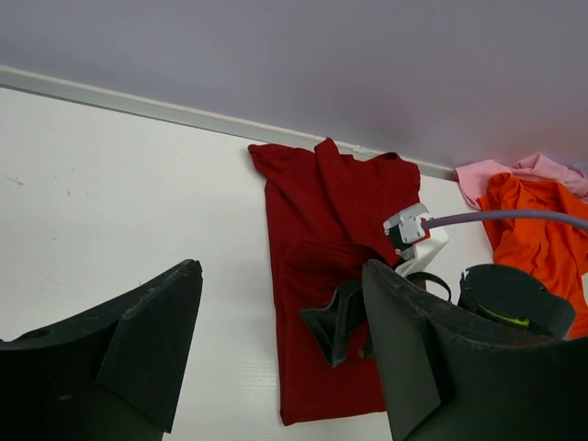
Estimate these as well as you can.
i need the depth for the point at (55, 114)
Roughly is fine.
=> 18 inches.
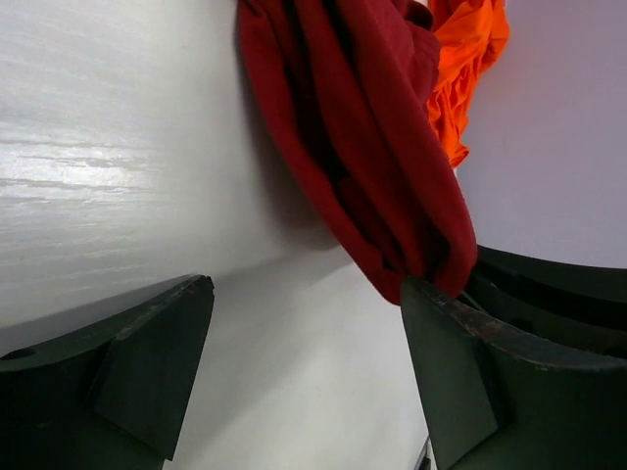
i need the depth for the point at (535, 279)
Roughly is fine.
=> 6 inches.
